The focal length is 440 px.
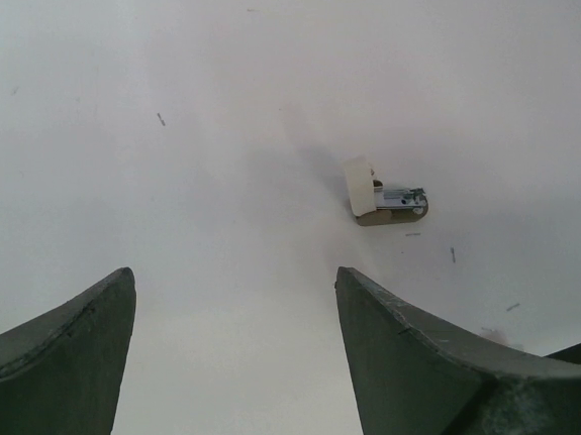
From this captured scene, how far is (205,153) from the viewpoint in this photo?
0.331m

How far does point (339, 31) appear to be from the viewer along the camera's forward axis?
425mm

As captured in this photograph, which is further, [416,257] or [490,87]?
[490,87]

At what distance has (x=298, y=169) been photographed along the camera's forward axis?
1.142 feet

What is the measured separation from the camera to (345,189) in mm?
352

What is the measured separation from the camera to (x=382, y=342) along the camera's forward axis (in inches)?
4.11

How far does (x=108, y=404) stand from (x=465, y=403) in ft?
0.294

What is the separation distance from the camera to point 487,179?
0.396 m

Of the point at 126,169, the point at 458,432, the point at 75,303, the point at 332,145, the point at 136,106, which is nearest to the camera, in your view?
the point at 458,432

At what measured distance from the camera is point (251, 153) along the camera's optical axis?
1.123 ft

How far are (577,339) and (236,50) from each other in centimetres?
35.7

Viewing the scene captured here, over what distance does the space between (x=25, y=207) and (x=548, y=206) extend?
418 mm

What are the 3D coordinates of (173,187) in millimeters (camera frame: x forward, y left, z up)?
(312, 86, 22)

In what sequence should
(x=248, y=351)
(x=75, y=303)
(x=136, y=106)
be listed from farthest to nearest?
(x=136, y=106)
(x=248, y=351)
(x=75, y=303)

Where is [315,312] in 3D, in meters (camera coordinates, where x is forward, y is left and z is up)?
(0.303, -0.017, -0.066)

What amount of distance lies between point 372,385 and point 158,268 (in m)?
0.204

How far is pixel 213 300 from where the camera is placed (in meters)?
0.287

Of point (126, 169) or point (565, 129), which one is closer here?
point (126, 169)

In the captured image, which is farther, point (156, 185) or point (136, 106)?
point (136, 106)

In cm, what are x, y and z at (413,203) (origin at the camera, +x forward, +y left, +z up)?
(34.2, -9.2, 1.0)

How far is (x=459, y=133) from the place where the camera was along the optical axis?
1.343ft

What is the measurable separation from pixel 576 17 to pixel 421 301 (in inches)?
16.46

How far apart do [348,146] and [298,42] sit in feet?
0.378
